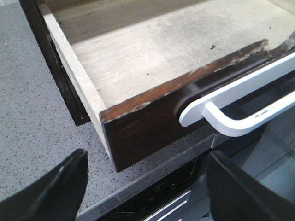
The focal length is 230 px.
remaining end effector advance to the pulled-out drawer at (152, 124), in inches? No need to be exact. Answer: I'd say 2 in.
